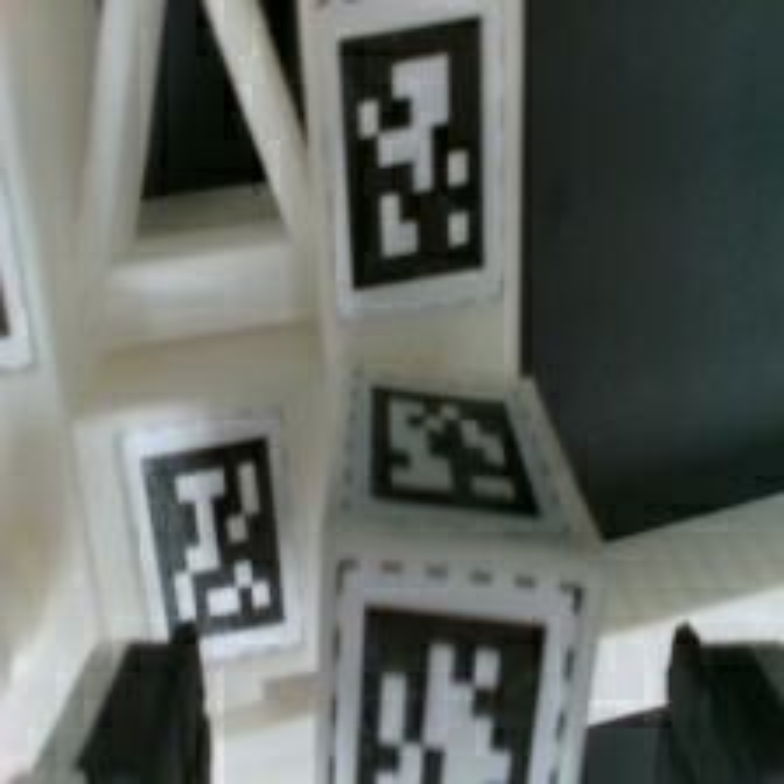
Width across the square tag at [211, 505], please. [millimeters] Format: JSON
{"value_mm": 24}
The square tag at [211, 505] is how far from the camera? [millimeters] Format: JSON
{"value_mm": 93}
